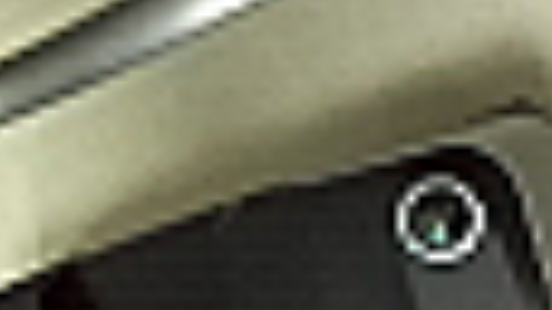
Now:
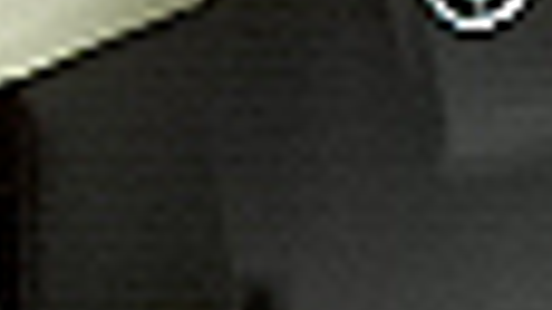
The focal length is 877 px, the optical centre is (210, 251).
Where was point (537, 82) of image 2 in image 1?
[488, 299]
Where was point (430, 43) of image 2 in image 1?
[404, 271]
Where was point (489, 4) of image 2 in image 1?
[448, 243]
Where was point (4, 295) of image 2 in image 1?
out of view
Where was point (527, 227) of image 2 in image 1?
out of view
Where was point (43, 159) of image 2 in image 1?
out of view
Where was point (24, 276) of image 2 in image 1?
out of view
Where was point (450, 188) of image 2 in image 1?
out of view
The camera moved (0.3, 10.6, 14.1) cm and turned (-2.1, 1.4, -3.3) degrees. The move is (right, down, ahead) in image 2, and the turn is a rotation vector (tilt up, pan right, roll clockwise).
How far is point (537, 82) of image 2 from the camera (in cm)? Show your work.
Match in image 1: (488, 299)
Lens distortion: small
Corrected for the turn = (488, 299) rotated by (2.1, -1.4, 3.3) degrees = (462, 282)
Parallax in y = 282 − 82 = 200 px
Pixels from centre = 282 − 251 = 31 px
Depth = (focal length × move down − pixels from centre × move ahead) ÷ parallax = (877 × 10.6 − 31 × 14.1) ÷ 200 = (9296.2 − 437.1) ÷ 200 = 8859.1 ÷ 200 = 44.3 cm
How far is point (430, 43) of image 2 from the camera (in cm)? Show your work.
Match in image 1: (404, 271)
Lens distortion: small
Corrected for the turn = (404, 271) rotated by (2.1, -1.4, 3.3) degrees = (381, 249)
Parallax in y = 249 − 43 = 206 px
Pixels from centre = 249 − 251 = -2 px
Depth = (focal length × move down − pixels from centre × move ahead) ÷ parallax = (877 × 10.6 − (-2) × 14.1) ÷ 206 = (9296.2 − (-28.2)) ÷ 206 = 9324.4 ÷ 206 = 45.3 cm
